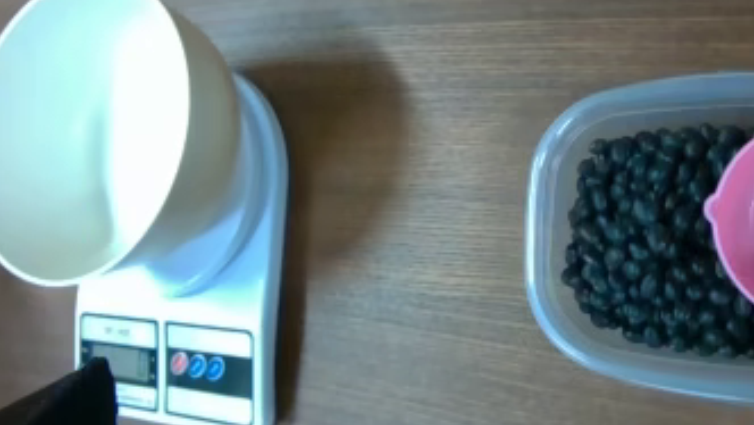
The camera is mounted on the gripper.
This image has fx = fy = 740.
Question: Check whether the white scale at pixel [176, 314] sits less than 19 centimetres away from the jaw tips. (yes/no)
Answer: no

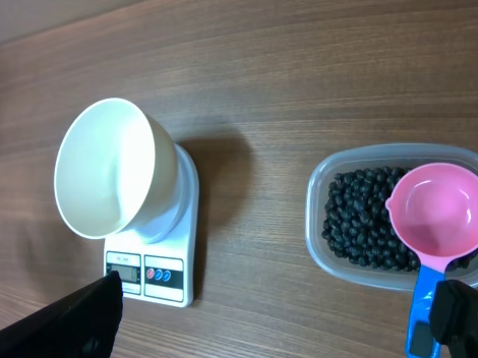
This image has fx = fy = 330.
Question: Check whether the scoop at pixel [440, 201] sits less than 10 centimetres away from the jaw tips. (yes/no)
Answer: no

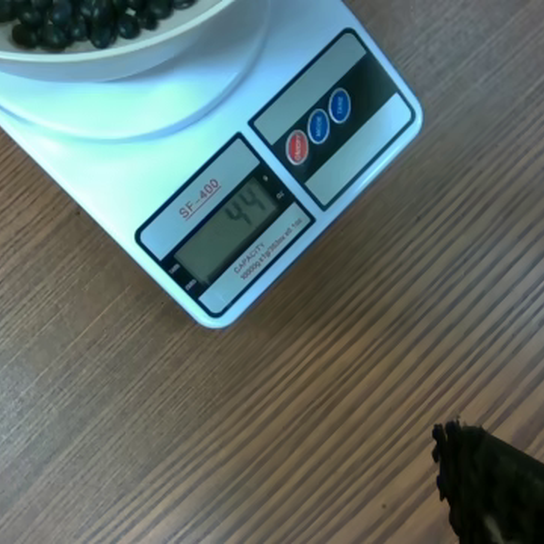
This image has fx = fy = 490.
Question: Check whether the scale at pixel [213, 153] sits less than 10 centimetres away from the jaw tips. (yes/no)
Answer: no

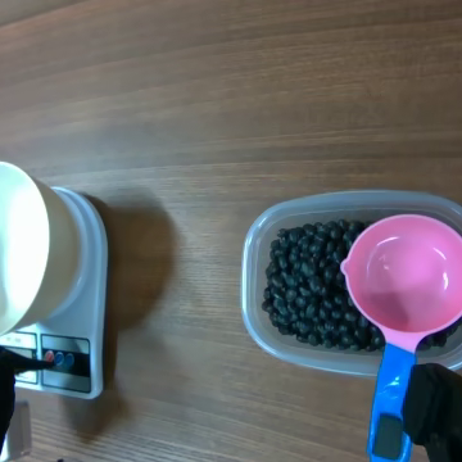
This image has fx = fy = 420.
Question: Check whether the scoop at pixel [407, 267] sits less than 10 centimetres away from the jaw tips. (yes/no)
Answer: no

